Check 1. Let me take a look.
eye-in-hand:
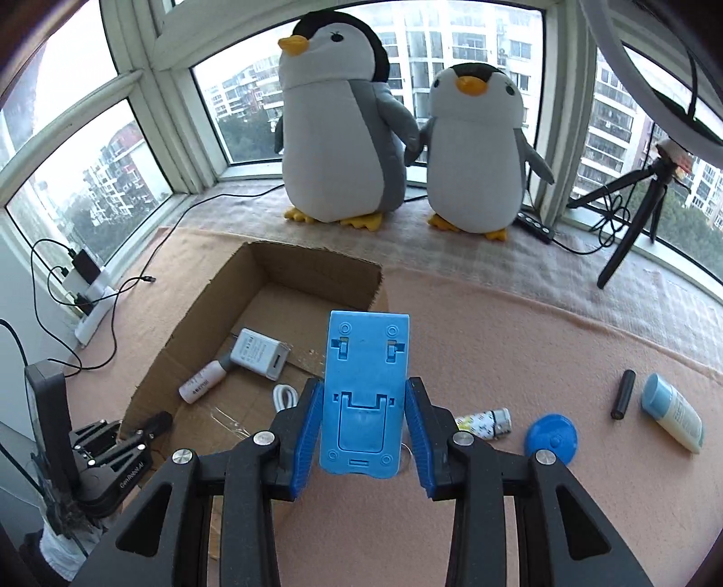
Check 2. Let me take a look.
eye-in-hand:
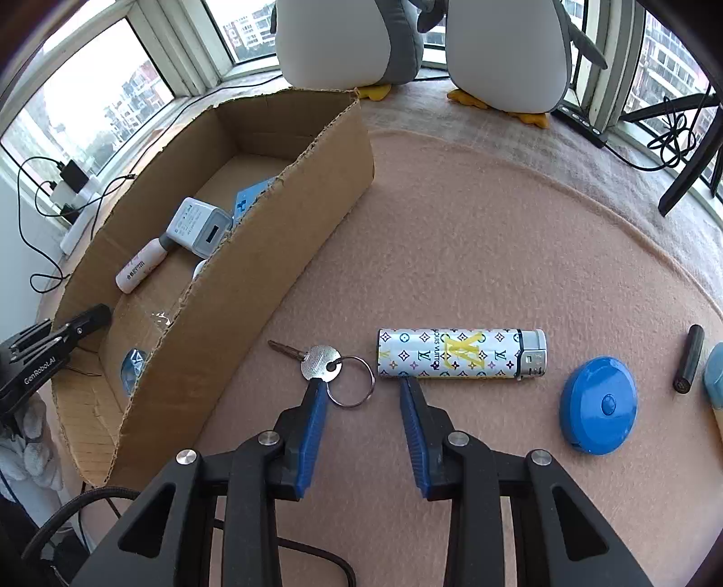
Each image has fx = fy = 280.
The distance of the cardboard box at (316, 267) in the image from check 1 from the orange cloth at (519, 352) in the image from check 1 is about 212 mm.
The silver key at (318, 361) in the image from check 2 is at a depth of 138 mm.
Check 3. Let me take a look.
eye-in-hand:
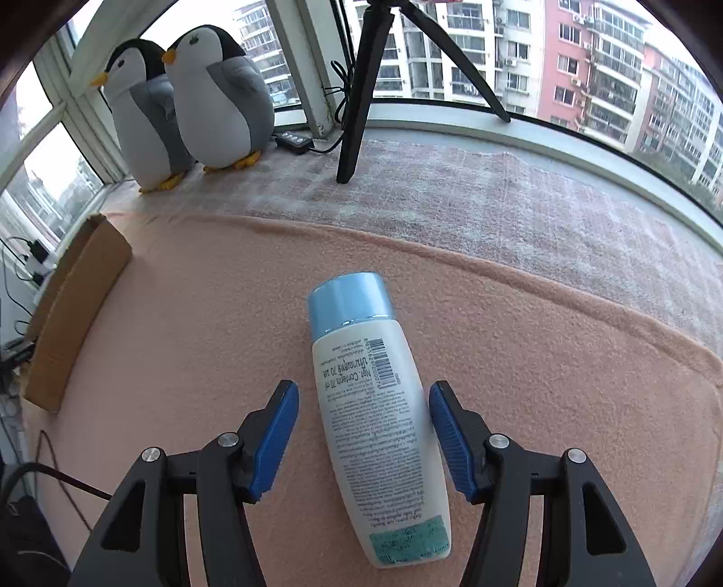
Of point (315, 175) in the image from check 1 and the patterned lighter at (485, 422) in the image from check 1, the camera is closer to the patterned lighter at (485, 422) in the image from check 1.
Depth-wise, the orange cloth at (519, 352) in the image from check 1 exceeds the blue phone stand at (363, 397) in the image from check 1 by 118 mm.
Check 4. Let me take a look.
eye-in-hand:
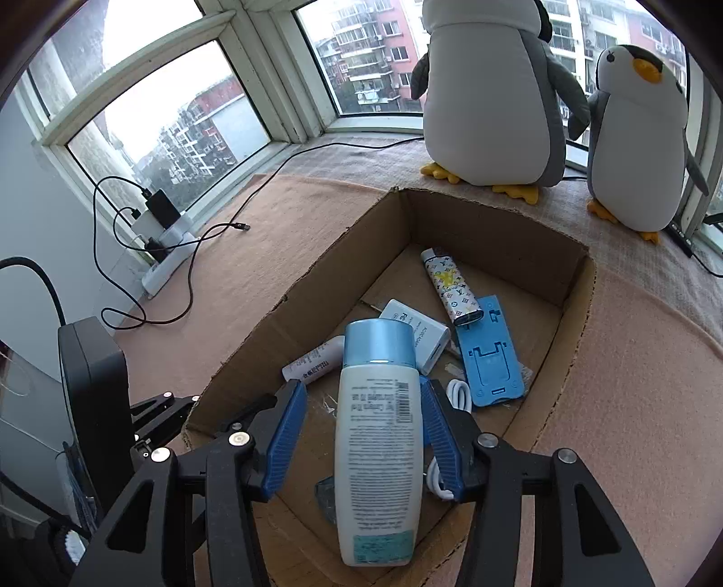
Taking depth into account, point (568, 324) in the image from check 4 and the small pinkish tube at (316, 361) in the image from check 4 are 176 mm apart.
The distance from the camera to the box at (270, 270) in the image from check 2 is 126 mm.
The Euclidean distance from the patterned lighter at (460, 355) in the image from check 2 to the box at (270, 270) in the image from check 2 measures 96 mm.
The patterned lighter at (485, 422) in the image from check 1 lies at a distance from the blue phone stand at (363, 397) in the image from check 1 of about 135 mm.
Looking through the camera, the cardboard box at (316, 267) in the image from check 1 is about 266 mm away.
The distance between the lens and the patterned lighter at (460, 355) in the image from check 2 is 118 mm.
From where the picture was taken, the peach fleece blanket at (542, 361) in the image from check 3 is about 128 mm away.
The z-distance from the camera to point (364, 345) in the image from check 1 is 121 mm.
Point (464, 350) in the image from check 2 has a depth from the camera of 118 mm.
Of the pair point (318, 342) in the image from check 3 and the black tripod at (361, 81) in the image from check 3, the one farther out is the black tripod at (361, 81) in the image from check 3.
